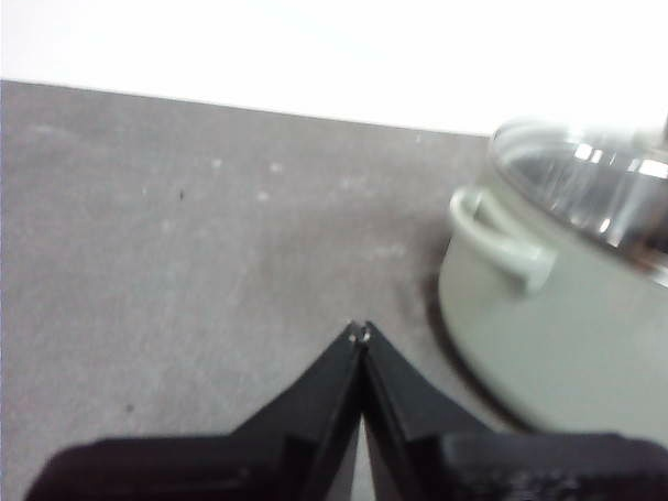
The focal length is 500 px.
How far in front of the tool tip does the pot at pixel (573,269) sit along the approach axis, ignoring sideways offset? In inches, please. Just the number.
4.6
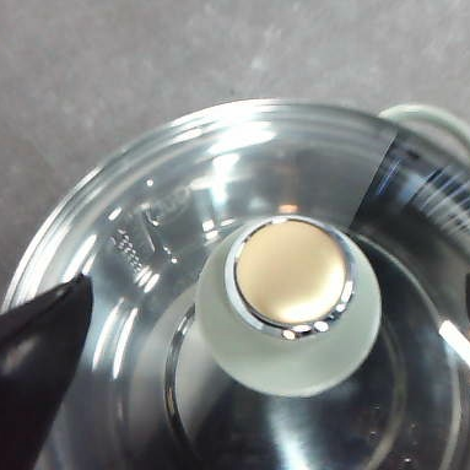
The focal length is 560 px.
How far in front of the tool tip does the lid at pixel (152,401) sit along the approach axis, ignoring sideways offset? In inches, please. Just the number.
5.0
